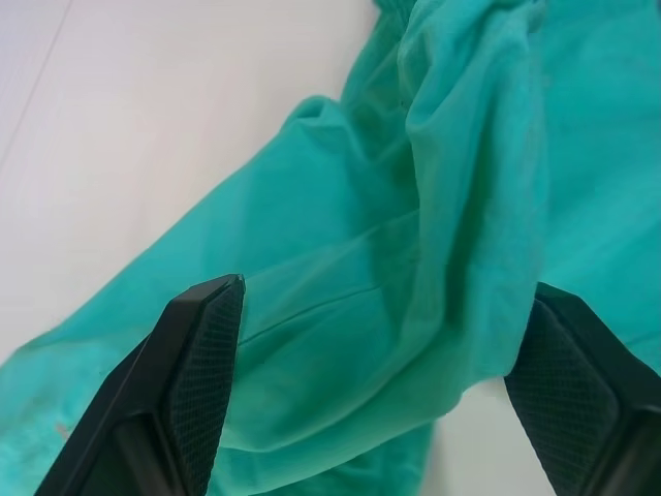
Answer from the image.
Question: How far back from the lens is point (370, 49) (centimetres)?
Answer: 20.6 cm from the camera.

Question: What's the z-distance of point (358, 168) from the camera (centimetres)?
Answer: 17.2 cm from the camera.

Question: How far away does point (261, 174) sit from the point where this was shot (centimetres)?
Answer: I'd estimate 18.3 cm.

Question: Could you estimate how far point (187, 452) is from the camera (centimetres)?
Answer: The depth is 6.6 cm.

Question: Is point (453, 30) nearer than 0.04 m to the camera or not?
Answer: nope

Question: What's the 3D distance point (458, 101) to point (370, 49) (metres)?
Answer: Roughly 0.147 m.

